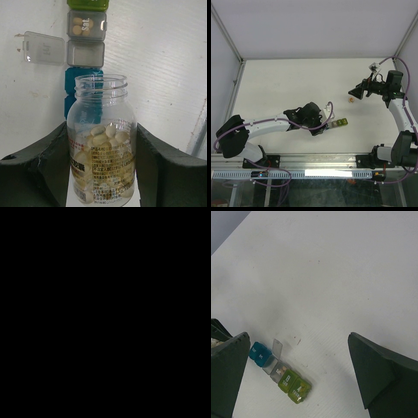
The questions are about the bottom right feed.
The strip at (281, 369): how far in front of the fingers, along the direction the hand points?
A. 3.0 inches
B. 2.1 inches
B
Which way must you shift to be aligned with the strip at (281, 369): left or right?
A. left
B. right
A
